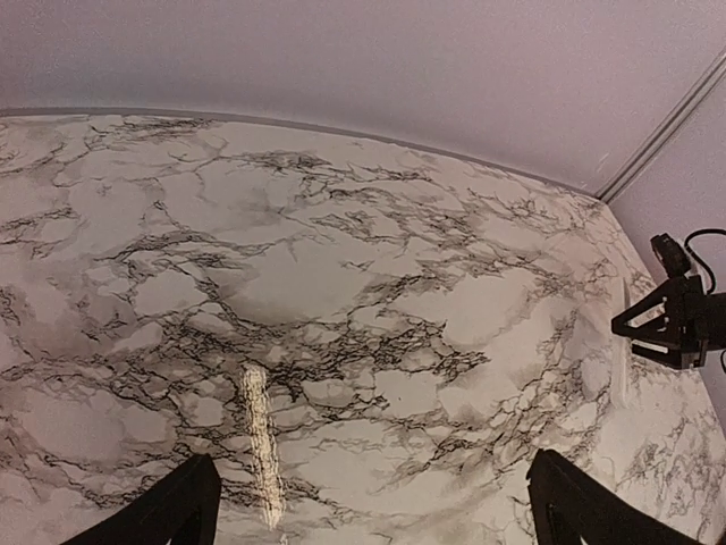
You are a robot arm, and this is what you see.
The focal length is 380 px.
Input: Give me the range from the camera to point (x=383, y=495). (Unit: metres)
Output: 0.244
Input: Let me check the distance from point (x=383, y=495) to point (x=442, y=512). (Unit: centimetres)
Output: 5.1
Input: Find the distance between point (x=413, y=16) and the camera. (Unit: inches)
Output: 15.5
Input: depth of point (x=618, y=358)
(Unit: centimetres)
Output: 33.3
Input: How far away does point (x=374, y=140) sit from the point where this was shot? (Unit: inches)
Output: 19.7
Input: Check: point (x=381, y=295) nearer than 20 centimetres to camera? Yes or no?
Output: no
